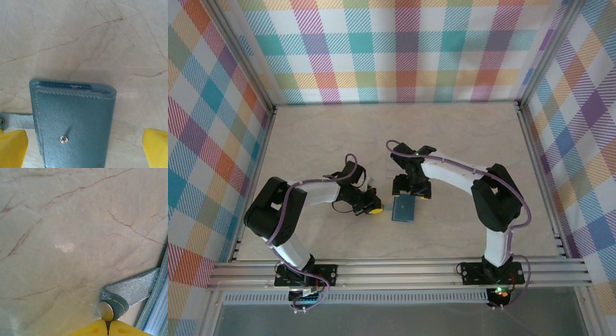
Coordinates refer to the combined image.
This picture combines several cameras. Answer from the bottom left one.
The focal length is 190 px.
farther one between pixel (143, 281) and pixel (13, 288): pixel (143, 281)
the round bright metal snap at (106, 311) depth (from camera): 8.6 cm
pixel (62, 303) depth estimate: 7.6 cm
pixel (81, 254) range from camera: 7.0 cm
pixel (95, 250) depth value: 7.4 cm
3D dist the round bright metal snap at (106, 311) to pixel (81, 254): 3.3 cm
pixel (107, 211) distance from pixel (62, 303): 4.0 cm
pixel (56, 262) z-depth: 6.5 cm
